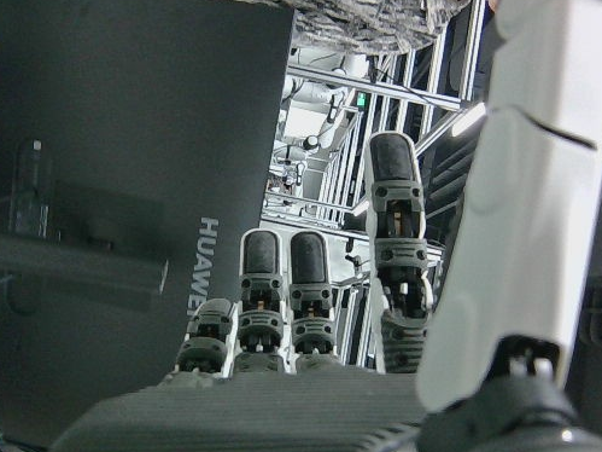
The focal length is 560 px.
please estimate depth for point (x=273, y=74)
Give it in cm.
54.9 cm.
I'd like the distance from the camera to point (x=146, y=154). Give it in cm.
56.7 cm.
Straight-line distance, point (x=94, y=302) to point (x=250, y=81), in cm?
29.0 cm.
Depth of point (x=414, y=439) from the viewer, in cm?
9.0 cm.
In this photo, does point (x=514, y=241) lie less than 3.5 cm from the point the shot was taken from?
Nope.
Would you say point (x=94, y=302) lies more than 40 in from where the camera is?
Nope.
